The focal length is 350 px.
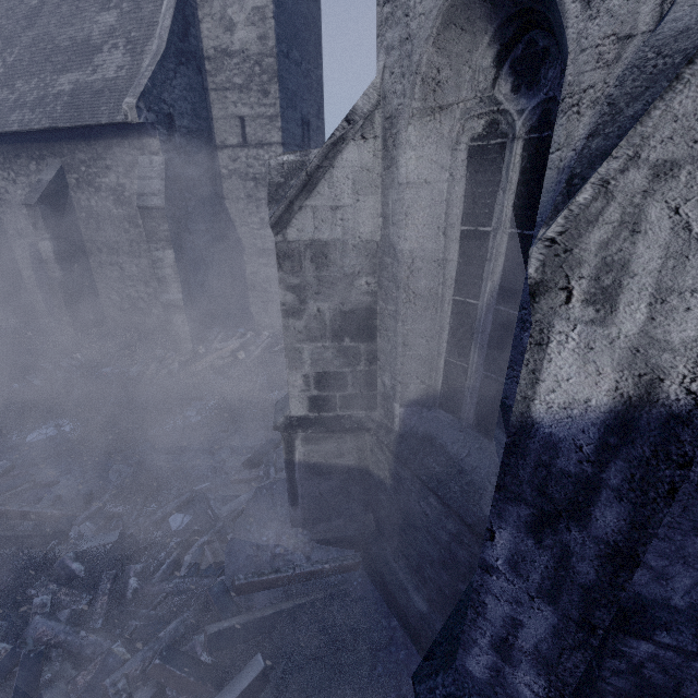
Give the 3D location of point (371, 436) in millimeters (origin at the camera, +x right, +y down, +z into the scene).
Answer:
(287, 1126, 4477)

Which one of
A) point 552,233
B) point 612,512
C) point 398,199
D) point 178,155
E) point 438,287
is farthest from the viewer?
point 178,155

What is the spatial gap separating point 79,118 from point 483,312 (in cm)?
1282

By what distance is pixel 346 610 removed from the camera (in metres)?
4.52

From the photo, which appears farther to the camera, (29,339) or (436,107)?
(29,339)

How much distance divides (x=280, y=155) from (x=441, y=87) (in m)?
1.62

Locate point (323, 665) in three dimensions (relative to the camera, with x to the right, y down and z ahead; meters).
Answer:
(-0.28, 3.46, 3.81)

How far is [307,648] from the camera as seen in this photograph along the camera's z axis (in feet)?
13.2

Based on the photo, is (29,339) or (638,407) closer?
(638,407)

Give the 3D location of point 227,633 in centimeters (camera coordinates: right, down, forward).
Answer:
(-136, 318, 390)

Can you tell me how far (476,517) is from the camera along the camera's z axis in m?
3.16

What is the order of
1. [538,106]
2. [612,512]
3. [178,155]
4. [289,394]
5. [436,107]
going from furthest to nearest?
[178,155] → [289,394] → [436,107] → [538,106] → [612,512]

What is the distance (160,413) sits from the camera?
326 inches

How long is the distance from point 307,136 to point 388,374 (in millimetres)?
11520

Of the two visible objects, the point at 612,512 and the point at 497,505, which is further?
the point at 497,505

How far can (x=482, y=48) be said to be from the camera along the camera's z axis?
2.58 metres

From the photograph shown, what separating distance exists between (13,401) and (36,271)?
7879 mm

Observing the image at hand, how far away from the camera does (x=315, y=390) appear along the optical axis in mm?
4418

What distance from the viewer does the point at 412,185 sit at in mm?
3119

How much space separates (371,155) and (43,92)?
14100 millimetres

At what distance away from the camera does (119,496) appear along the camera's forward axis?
618cm

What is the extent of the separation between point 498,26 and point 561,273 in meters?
2.49

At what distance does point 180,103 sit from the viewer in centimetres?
1025
